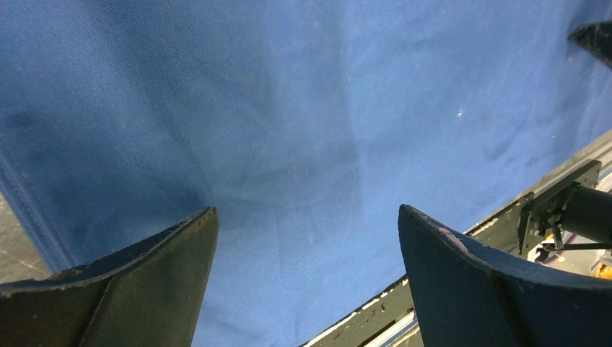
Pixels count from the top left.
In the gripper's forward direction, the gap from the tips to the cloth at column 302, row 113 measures 1.9 inches.
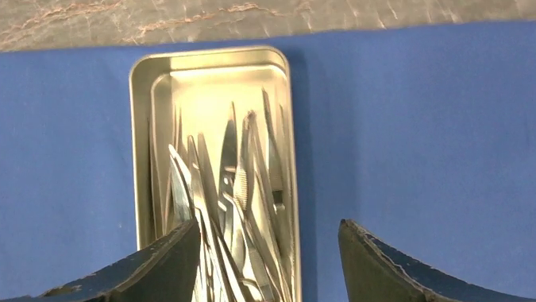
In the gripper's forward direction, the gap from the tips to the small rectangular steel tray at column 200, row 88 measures 3.9 inches.
